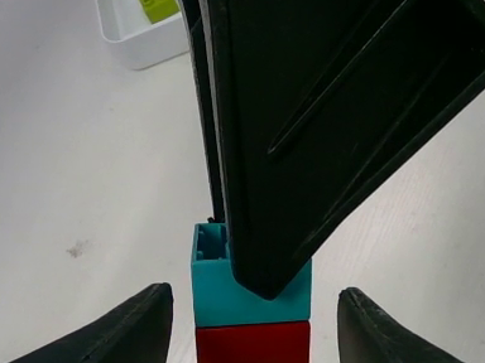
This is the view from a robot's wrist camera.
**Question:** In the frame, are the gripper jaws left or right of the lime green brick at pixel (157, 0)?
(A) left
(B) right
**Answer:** (B) right

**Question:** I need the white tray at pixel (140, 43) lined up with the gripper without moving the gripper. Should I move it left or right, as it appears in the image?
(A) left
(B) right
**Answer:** (B) right

